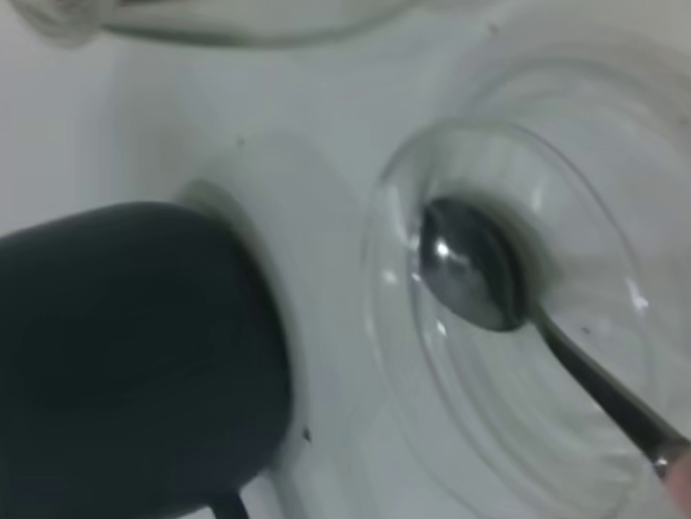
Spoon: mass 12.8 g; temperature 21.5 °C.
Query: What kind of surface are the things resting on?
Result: A plain whitish surface
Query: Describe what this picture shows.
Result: A metal spoon rests over a clear round dish, with a dark mug-like object to the left and part of another clear item at the top, all on a pale surface.
Query: Estimate how far the point seen at (595,292) lies from the surface at (176,131) in the physical scene. Report lengths in mm. Roughly is fine.
Result: 167
Query: What's the camera depth reading for the surface at (664,335)? Report lengths in mm. Roughly is fine.
Result: 180
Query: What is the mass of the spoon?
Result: The spoon has a mass of 12.8 g.
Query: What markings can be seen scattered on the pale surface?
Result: There are a few small dark specks scattered on it.
